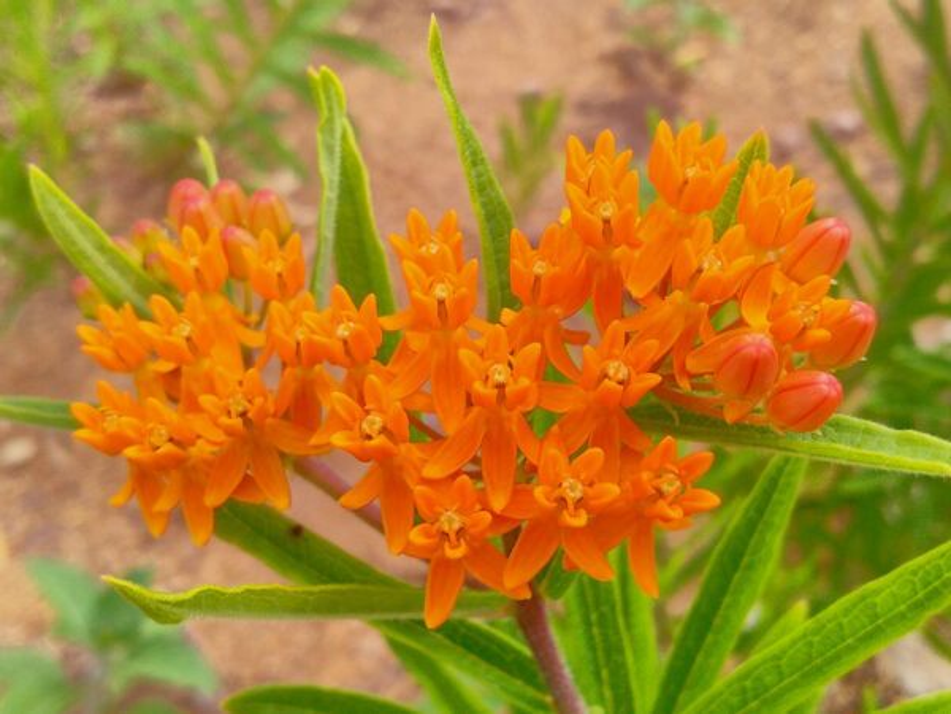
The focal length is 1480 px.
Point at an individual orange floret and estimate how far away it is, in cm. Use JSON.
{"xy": [493, 416], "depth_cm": 12.1}
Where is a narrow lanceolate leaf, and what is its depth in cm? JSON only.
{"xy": [295, 603], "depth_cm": 12.0}
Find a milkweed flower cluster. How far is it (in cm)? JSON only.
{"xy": [479, 370], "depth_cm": 12.0}
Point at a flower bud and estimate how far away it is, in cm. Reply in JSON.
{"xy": [804, 400], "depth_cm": 11.6}
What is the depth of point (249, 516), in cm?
13.5
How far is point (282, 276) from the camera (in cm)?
13.4
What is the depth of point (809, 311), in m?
0.12
